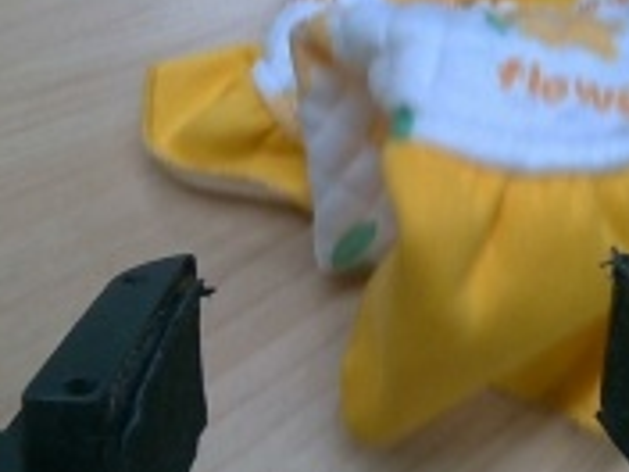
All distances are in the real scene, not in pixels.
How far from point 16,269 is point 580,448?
0.464ft

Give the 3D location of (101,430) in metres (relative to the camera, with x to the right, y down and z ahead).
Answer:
(-0.019, 0.018, 0.069)

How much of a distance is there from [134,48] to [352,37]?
0.366ft

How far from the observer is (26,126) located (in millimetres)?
222

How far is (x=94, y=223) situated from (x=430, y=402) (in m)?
0.104

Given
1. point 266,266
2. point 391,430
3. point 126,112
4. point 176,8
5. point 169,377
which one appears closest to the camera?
point 169,377

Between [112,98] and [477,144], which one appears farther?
[112,98]

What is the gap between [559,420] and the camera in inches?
6.87

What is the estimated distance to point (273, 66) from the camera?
21.5 cm

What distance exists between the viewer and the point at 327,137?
171mm

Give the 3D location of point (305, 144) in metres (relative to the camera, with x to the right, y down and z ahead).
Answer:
(-0.002, -0.020, 0.176)

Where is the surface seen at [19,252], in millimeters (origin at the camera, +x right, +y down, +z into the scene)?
(-75, 4, 197)

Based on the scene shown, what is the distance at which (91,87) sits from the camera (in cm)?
23.3

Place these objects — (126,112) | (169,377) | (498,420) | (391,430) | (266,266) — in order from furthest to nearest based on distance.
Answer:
(126,112), (266,266), (498,420), (391,430), (169,377)

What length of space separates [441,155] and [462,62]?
0.020m

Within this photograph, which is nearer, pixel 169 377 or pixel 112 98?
pixel 169 377

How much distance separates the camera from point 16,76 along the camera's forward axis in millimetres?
234

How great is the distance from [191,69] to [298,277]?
0.070 meters

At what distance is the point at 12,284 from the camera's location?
0.191 m

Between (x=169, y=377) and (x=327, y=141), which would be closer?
(x=169, y=377)

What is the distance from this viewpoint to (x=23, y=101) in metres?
0.228

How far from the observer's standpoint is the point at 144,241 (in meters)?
0.200

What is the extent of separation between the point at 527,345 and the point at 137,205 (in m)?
0.115
